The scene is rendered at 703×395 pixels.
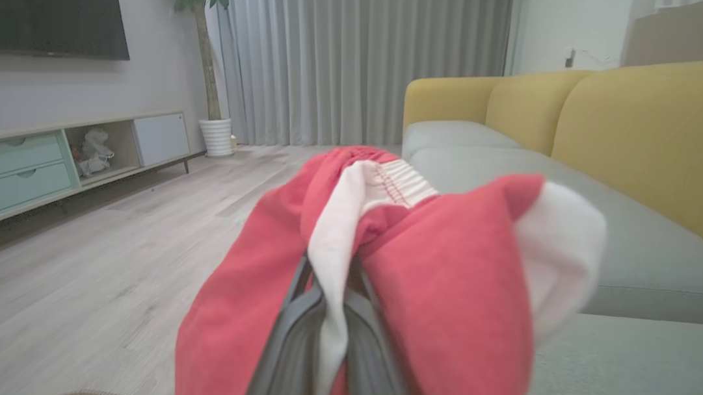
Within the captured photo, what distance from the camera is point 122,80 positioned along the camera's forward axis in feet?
7.576

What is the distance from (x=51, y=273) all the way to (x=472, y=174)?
156.6cm

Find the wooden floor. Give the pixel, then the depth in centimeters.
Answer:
[74,282], 104.1 centimeters

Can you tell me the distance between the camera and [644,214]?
2.287 feet

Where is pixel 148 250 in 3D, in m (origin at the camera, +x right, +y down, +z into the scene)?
(-0.871, 0.225, 1.281)

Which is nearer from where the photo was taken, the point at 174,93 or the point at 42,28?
the point at 42,28

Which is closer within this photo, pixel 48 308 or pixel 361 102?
pixel 48 308

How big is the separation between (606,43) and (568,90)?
53.4 cm

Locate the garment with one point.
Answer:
(445, 282)

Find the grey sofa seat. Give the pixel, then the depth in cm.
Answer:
[646, 373], 27.0 cm

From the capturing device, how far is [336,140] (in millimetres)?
3749

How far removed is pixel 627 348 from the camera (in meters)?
0.305

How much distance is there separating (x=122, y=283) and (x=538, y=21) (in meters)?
3.130

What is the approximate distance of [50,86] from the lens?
5.868 feet

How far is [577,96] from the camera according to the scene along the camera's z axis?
1.280 meters

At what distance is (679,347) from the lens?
0.303m

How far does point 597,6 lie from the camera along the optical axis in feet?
5.702

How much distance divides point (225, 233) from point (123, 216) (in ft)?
2.359

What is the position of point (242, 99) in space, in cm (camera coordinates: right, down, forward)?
(-131.0, -117.8, 383.8)
